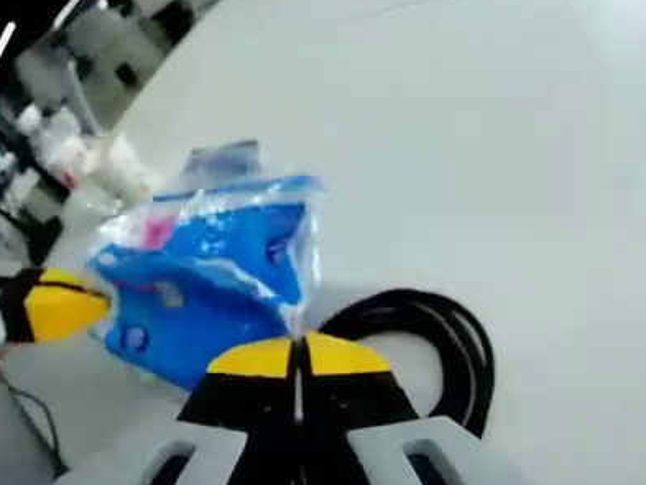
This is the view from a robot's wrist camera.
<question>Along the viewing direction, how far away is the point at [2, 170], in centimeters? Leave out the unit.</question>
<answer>39.5</answer>
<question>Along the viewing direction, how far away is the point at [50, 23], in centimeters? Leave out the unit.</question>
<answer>288.5</answer>
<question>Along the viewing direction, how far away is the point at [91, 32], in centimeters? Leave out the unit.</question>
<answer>307.2</answer>
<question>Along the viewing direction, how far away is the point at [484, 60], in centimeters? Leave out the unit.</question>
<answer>24.1</answer>
